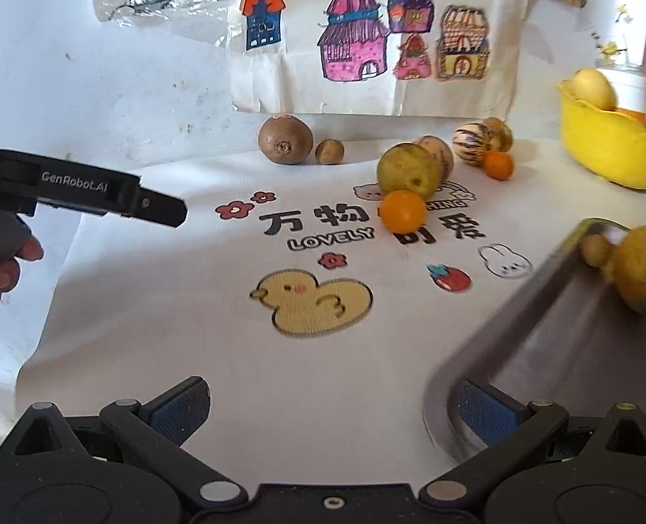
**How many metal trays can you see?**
You can see one metal tray.

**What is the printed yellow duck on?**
The white cloth

**In this picture, how far from the camera is the yellow-brown fruit located at (645,267)? I need it in centimeters.**
19.4 cm.

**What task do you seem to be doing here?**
Sorting or picking up fruit

**How far away does the spot at pixel (366,274) sit from the point where this was shot? I need it in centimeters.**
24.9 cm.

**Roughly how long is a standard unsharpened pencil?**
About 19 centimetres

